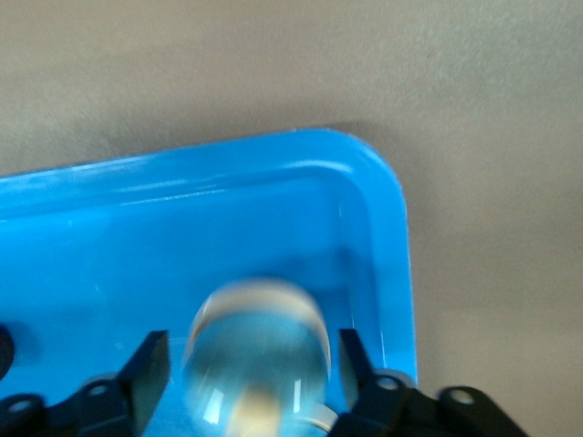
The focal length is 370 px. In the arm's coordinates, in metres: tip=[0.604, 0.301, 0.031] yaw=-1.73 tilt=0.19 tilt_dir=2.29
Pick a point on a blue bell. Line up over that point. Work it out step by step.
Blue bell: at (257, 345)
Where the gripper would land: (252, 343)
Gap right in the picture ≈ 0.005 m
Gap up in the picture ≈ 0.011 m
Picture right, in the arm's axes = (cos(yaw), sin(yaw)) = (cos(-1.73), sin(-1.73)) = (-0.159, -0.987)
Picture up, in the arm's axes = (-sin(yaw), cos(yaw)) = (0.987, -0.159)
Move = gap right × picture right + gap up × picture up = 0.005 × (-0.159, -0.987) + 0.011 × (0.987, -0.159) = (0.010, -0.007) m
Target = tip + move = (0.604, 0.301) + (0.010, -0.007) = (0.614, 0.294) m
Distance to move = √(0.010² + (-0.007)²) = 0.012 m
Lined up before the move (within 0.02 m)? 0.012 < 0.02, so yes
